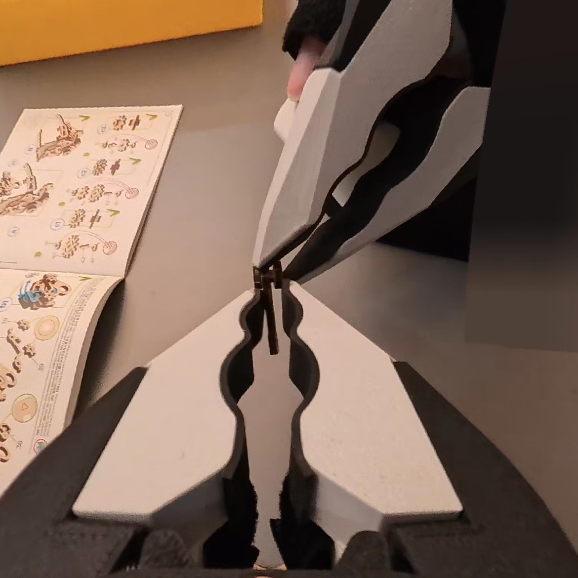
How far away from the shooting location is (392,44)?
0.124 m

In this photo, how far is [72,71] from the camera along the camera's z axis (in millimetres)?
362

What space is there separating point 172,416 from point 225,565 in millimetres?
131

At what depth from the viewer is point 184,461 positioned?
6.9 cm

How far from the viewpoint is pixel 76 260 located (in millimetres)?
256

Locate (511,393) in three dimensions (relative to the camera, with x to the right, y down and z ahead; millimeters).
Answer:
(106, 52, 191)

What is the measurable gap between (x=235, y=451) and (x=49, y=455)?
35 millimetres

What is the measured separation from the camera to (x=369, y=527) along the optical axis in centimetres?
6.1

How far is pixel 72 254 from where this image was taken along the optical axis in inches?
10.20

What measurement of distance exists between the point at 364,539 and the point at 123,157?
30.9cm

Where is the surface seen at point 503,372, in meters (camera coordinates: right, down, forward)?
(0.105, 0.042, 0.197)

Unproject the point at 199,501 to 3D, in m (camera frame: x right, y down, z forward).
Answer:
(-0.015, 0.037, 0.064)

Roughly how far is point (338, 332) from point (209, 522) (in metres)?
0.057

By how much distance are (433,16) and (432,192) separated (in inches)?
2.10

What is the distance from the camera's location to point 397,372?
93 millimetres

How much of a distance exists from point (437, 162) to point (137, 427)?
0.435 feet

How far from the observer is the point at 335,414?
0.263 feet

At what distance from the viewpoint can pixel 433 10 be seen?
126 millimetres
